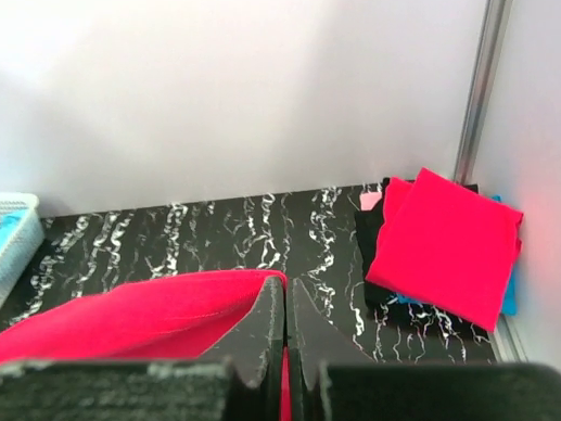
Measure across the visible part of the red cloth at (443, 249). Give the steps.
Real size ≈ 20.2 cm
Edges: (423, 301), (468, 190)
Size in pixels = √((468 - 423)² + (301 - 190)²) = 120 px
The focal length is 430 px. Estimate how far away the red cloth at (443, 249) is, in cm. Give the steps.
Depth = focal length × real size / size in pixels = 430 × 20.2 / 120 = 72.4 cm
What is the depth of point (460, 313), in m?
0.68
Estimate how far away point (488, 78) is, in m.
0.73
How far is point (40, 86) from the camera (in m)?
0.77
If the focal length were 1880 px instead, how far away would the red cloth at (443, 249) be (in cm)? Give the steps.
Depth = focal length × real size / size in pixels = 1880 × 20.2 / 120 = 316.5 cm
